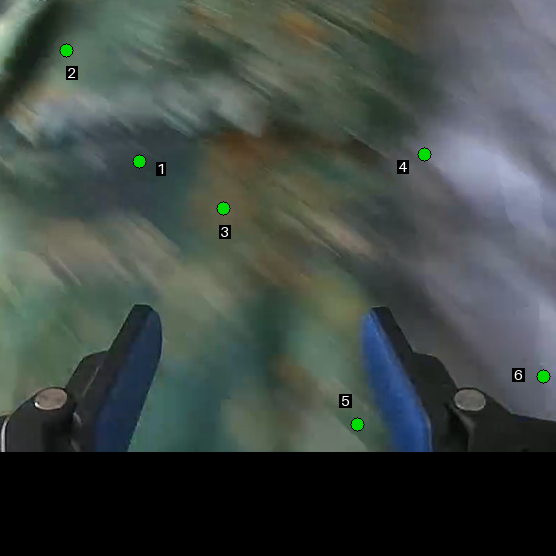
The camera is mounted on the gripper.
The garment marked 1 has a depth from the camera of 8.5 inches.
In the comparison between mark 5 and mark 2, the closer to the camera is mark 5.
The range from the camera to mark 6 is 5.9 inches.
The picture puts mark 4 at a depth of 8.4 inches.
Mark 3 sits 7.5 inches from the camera.
